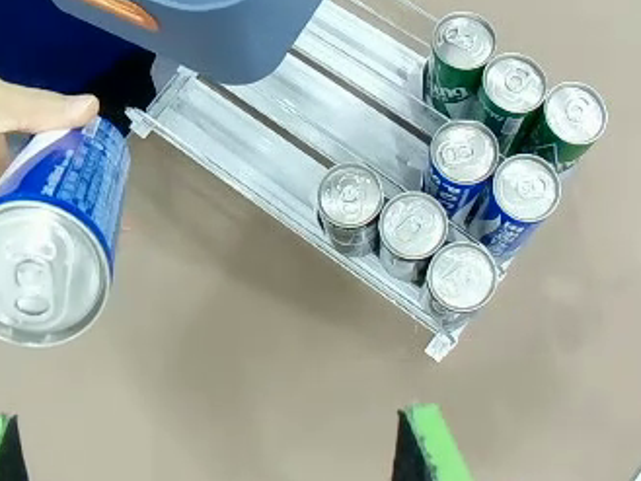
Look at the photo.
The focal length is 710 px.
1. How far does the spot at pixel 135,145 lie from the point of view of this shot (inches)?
26.9 inches.
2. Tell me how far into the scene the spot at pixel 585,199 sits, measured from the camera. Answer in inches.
25.3 inches.
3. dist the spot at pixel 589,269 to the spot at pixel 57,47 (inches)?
24.5 inches.
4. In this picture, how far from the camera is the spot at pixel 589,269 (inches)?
24.8 inches.
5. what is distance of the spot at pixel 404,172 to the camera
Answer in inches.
25.7 inches.
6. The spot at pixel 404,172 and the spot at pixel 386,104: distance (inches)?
2.8 inches.
